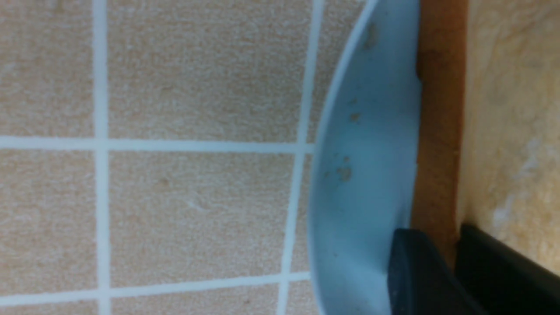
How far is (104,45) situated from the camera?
79 mm

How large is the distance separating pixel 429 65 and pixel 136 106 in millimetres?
68

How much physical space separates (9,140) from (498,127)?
0.378 feet

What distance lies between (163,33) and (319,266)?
0.069 meters

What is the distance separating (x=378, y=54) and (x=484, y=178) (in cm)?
4.6

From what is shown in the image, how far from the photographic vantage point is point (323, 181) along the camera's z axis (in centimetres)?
9.8

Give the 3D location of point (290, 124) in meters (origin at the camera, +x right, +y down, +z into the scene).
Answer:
(0.002, -0.009, 0.095)

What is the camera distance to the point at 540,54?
103 millimetres

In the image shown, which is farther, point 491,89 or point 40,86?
point 491,89

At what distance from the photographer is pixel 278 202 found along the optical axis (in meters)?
0.101

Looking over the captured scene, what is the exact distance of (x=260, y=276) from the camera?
0.106 m

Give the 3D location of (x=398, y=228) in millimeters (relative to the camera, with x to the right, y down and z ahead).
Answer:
(31, 18, 108)

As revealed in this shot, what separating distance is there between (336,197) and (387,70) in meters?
0.033

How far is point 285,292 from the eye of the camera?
4.35 inches

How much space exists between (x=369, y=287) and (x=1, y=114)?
3.79 inches

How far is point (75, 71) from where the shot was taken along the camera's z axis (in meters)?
0.079

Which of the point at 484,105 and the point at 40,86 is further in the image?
the point at 484,105

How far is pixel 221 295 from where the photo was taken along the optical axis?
0.105 m

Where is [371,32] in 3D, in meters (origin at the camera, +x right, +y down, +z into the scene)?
(0.020, -0.030, 0.090)

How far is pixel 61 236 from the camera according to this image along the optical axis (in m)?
0.088
